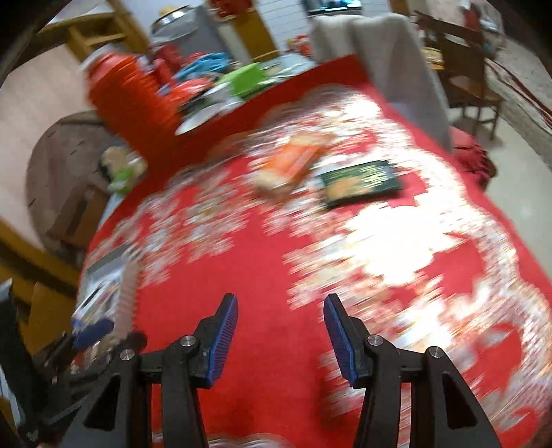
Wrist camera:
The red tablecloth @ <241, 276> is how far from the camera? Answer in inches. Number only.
8.7
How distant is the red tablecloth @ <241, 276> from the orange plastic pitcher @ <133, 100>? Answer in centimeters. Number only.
35.7
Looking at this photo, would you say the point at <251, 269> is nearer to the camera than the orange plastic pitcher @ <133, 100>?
Yes
